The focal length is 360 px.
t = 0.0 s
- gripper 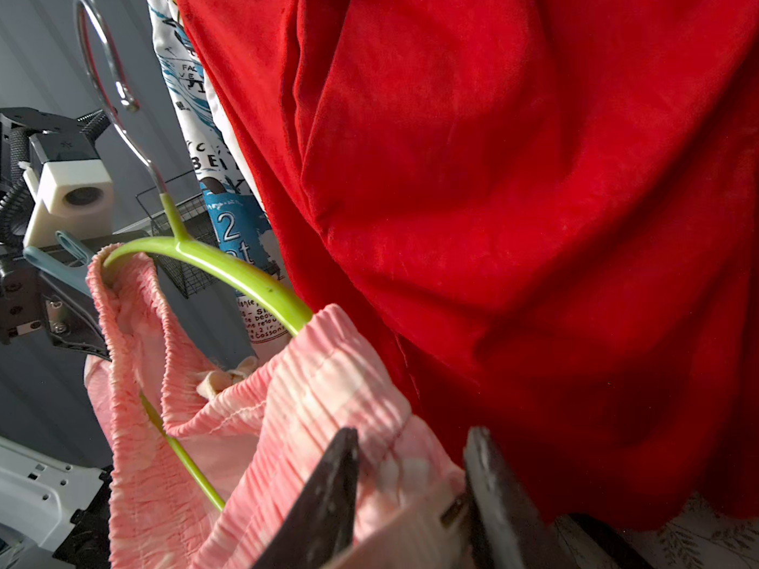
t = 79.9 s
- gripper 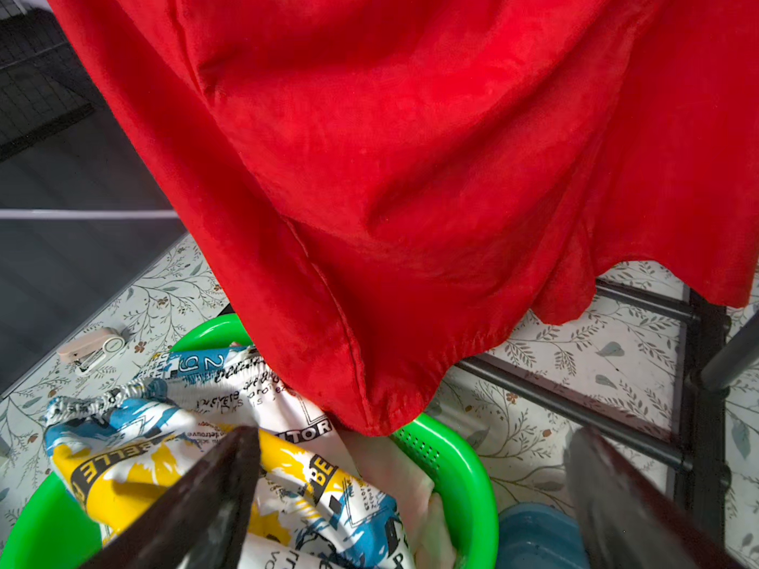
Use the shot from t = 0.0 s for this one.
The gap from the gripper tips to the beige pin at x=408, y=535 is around 1.0 inches.
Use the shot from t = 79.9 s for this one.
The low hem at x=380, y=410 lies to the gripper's left.
